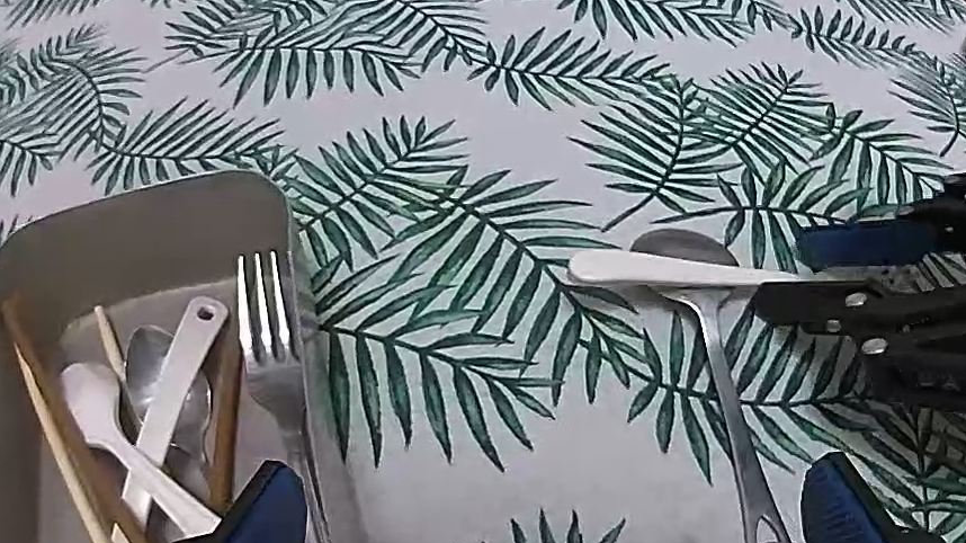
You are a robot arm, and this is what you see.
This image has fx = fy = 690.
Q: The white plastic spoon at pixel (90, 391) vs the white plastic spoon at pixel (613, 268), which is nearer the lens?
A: the white plastic spoon at pixel (90, 391)
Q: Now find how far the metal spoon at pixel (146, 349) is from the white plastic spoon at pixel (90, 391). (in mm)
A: about 28 millimetres
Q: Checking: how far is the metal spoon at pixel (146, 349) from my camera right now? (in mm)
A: about 212 millimetres
